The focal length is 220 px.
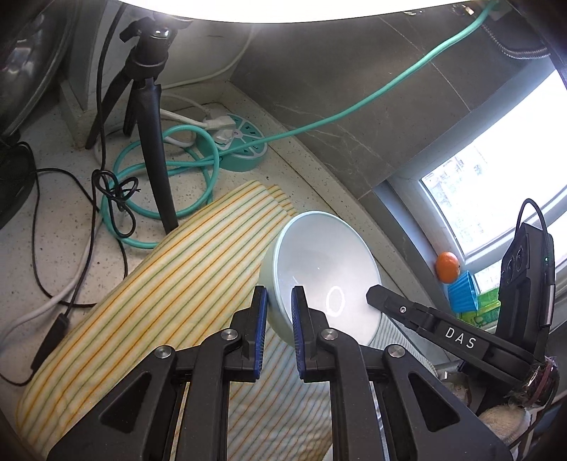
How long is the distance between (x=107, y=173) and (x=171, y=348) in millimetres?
143

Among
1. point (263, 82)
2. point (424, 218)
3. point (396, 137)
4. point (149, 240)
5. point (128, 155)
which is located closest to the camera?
point (149, 240)

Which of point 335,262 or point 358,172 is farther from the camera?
point 358,172

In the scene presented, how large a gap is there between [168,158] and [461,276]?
26.72 inches

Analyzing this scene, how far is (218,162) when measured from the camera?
0.236 metres

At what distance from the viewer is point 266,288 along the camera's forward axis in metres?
0.120

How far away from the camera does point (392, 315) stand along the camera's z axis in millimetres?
143

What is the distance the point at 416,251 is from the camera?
388mm

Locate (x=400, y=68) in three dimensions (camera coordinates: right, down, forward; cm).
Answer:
(18.5, -25.4, 21.8)

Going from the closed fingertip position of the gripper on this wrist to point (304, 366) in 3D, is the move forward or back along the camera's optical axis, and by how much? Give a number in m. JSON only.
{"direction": "back", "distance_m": 0.064}

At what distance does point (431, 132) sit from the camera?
255 mm

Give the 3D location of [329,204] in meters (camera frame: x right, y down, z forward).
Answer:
(0.097, -0.060, 0.411)

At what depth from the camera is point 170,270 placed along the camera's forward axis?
0.168 m

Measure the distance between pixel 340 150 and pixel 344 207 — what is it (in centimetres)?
11.0

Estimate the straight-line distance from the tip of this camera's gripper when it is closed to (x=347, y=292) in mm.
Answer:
77

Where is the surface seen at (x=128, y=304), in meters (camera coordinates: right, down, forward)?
(-0.118, 0.054, 0.135)

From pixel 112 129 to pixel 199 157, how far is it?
0.144 m

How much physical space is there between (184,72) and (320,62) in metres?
0.221

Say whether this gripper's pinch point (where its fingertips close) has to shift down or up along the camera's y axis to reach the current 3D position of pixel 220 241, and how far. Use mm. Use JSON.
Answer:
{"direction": "up", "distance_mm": 29}

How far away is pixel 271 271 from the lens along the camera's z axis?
0.400 ft

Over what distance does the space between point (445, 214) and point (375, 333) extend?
473mm

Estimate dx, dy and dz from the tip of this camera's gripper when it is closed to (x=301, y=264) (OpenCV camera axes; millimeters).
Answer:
(17, -12, 38)

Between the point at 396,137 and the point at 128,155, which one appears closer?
the point at 128,155

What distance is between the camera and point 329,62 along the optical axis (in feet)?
0.873

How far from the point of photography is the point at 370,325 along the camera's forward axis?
0.511 ft

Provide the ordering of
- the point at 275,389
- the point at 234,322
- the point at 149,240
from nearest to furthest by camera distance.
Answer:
the point at 234,322 → the point at 275,389 → the point at 149,240

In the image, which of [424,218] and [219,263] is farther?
[424,218]
